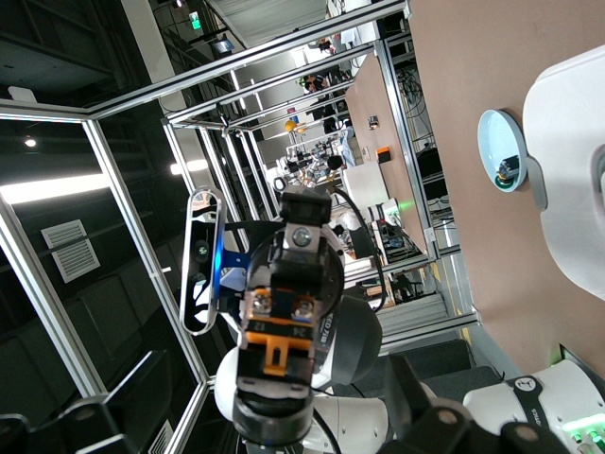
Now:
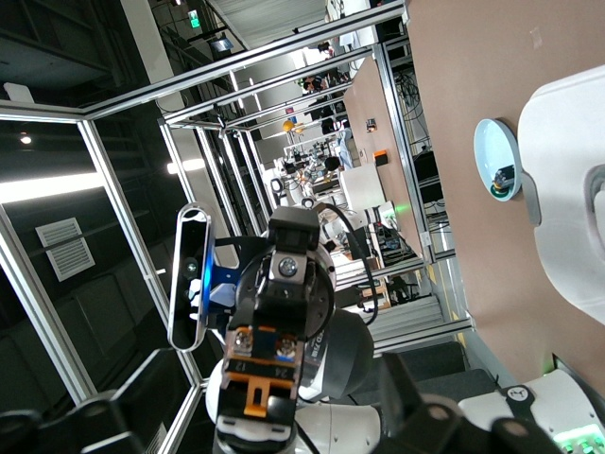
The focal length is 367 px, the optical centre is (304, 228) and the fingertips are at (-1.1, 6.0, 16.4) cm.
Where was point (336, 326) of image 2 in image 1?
[344, 312]
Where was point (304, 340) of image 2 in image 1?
[321, 302]
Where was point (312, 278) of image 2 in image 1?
[325, 250]
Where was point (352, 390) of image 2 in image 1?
[360, 376]
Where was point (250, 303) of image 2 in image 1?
[266, 271]
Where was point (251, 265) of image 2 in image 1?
[261, 247]
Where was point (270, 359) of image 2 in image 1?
[288, 319]
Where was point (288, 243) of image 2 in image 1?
[301, 215]
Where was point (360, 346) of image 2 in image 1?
[368, 332]
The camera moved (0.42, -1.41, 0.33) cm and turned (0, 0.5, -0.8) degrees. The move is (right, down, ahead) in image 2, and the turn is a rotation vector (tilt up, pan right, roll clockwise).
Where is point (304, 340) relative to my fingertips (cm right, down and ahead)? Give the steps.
In image 1: (321, 302)
Lens distortion: small
Without the rotation = (321, 302) rotated by (0, -0.5, 0.8) degrees = (317, 302)
Disparity in y = 302 - 340 = -38 px
Pixels from centre = 302 - 228 = 74 px
Depth = (focal length * move down - pixels from centre * move ahead) / disparity = (367 * (-1.41) - 74 * 0.33) / (-38) = (-517.47 - 24.42) / (-38) = -541.89 / (-38) = 14.3 cm
Right of the camera = (x - centre x) * depth / focal length = (304 - 304) * 14.3 / 367 = 0.0 cm
Down from the camera = (y - centre y) * depth / focal length = (340 - 228) * 14.3 / 367 = 4.4 cm
Offset = (right, down, depth) - fingertips = (0.0, 4.4, 14.3) - (-1.1, 6.0, 16.4) = (1.1, -1.6, -2.1) cm
Between the fingers? no
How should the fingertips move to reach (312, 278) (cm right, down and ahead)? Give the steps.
In image 1: (325, 250)
Lens distortion: small
Without the rotation = (325, 250) rotated by (0, -0.5, 0.8) degrees = (321, 250)
Disparity in y = 250 - 278 = -28 px
Pixels from centre = 250 - 228 = 22 px
Depth = (focal length * move down - pixels from centre * move ahead) / disparity = (367 * (-1.41) - 22 * 0.33) / (-28) = (-517.47 - 7.26) / (-28) = -524.73 / (-28) = 18.7 cm
Right of the camera = (x - centre x) * depth / focal length = (312 - 304) * 18.7 / 367 = 0.4 cm
Down from the camera = (y - centre y) * depth / focal length = (278 - 228) * 18.7 / 367 = 2.5 cm
Offset = (right, down, depth) - fingertips = (0.4, 2.5, 18.7) - (-1.1, 6.0, 16.4) = (1.5, -3.5, 2.3) cm
Between the fingers? no
